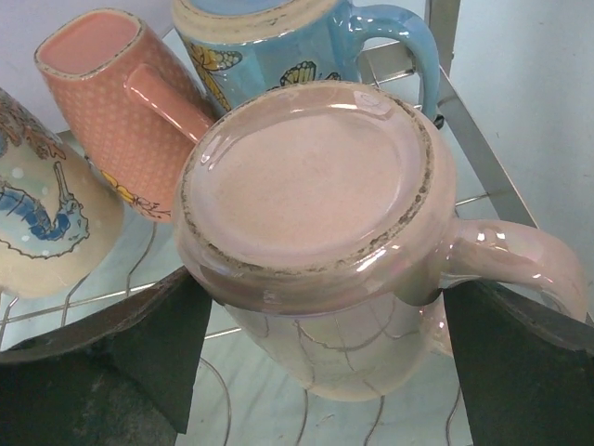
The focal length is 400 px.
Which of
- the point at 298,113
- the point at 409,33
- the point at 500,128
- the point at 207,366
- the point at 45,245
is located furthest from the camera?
the point at 500,128

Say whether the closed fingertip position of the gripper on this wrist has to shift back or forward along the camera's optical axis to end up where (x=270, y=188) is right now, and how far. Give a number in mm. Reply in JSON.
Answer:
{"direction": "back", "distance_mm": 35}

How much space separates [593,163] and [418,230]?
0.864 ft

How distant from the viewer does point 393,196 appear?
0.10 meters

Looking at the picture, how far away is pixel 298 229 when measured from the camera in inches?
4.11

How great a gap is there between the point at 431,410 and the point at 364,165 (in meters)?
0.17

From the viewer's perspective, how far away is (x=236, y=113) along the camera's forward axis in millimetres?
132

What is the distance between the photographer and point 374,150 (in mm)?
114

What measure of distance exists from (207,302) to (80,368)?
68 millimetres

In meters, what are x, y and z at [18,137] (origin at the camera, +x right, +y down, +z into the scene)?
(-0.135, -0.041, 0.206)

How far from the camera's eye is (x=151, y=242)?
268 mm

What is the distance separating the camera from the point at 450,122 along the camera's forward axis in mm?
260

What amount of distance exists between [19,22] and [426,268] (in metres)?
0.49

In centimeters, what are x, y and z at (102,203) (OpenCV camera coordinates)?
(-11.8, -1.2, 25.6)

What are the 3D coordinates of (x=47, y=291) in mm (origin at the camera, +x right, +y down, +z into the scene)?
(-146, 40, 248)

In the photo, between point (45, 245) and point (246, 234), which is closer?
point (246, 234)

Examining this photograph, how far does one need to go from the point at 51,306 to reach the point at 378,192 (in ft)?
0.78

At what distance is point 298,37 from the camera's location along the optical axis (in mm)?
168

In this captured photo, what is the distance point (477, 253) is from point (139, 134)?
171 millimetres

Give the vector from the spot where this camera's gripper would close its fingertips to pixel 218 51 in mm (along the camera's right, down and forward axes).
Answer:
(-45, -90, 25)

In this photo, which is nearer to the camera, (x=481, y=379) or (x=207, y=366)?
(x=481, y=379)

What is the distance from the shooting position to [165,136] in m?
0.21

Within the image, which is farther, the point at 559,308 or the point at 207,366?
the point at 207,366

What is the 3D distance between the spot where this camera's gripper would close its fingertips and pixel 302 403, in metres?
0.12

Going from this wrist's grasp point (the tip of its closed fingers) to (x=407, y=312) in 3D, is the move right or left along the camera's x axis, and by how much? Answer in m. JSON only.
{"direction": "right", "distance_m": 0.023}

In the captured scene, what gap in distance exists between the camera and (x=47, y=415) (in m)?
0.07

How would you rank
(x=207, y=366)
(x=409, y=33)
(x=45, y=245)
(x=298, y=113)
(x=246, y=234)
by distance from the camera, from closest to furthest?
(x=246, y=234) < (x=298, y=113) < (x=409, y=33) < (x=45, y=245) < (x=207, y=366)
